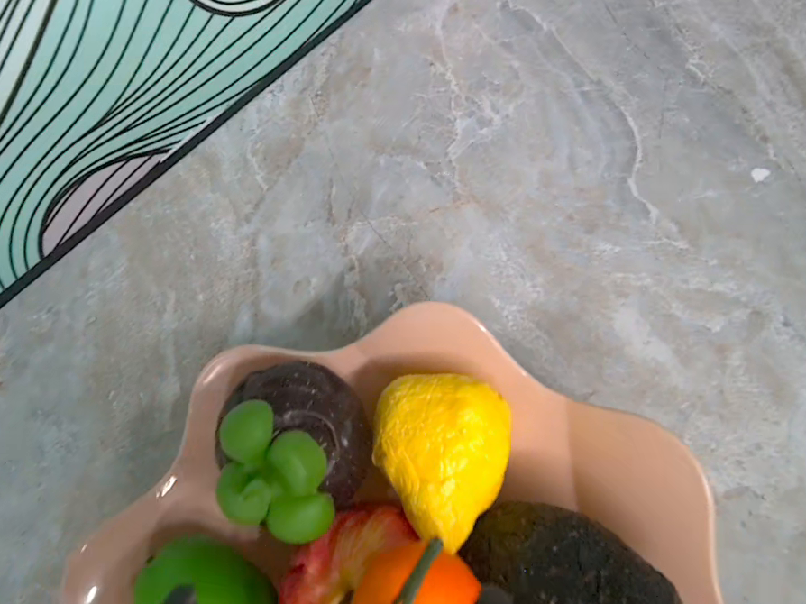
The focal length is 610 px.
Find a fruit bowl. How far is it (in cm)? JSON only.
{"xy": [601, 450], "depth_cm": 22.8}
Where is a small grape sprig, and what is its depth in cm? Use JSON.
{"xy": [274, 472], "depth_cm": 21.0}
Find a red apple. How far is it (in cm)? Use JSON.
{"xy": [322, 576], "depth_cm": 21.5}
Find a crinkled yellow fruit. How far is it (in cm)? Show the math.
Location: (444, 450)
Opposite edges: (375, 462), (508, 462)
Span in the image = 508 − 375 = 133 px
Real span ≈ 4.8 cm
Depth = focal length × real span ÷ span in the image = 610 × 4.8 ÷ 133 = 22.0 cm
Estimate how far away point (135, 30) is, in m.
0.367
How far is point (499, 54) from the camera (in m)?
0.379
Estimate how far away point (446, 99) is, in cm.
37.4
